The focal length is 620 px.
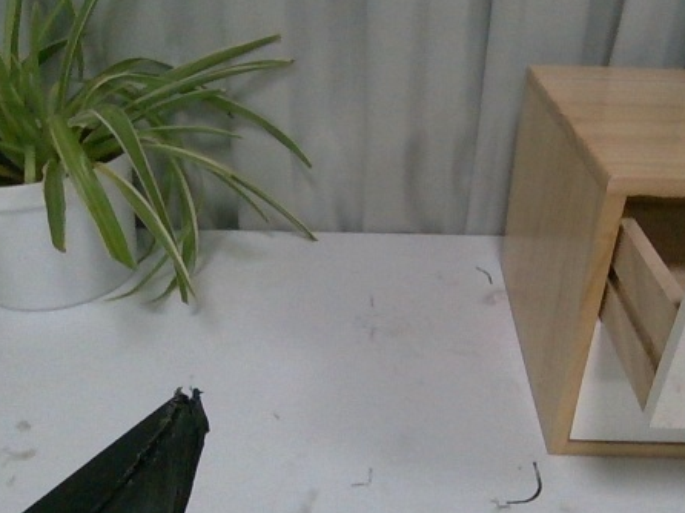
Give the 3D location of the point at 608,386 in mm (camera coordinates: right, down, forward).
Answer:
(170, 83, 378)

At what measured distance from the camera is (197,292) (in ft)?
1.98

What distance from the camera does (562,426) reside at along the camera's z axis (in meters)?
0.40

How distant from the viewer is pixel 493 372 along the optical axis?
497 millimetres

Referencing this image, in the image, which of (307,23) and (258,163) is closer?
(307,23)

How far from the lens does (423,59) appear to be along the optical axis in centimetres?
59.2

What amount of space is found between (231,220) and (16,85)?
0.25 metres

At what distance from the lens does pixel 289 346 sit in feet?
1.75

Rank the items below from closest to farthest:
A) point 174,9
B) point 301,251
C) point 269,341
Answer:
point 269,341
point 174,9
point 301,251

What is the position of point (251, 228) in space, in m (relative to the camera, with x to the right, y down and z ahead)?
(-0.104, -0.032, 0.716)

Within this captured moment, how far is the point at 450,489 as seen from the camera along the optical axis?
39.6cm

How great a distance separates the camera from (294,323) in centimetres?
56.1

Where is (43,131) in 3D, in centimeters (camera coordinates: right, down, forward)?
(-25.5, -10.7, 54.4)

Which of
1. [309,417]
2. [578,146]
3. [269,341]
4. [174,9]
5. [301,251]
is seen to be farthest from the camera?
[301,251]

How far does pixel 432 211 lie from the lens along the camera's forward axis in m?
0.69

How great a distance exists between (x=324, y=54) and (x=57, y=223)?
0.32 meters

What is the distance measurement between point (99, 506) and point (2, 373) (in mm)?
497

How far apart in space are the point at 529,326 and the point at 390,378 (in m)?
0.12

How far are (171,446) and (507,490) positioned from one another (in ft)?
1.17

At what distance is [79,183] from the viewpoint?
1.550 ft

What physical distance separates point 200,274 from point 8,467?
257mm

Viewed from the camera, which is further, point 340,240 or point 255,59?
point 340,240
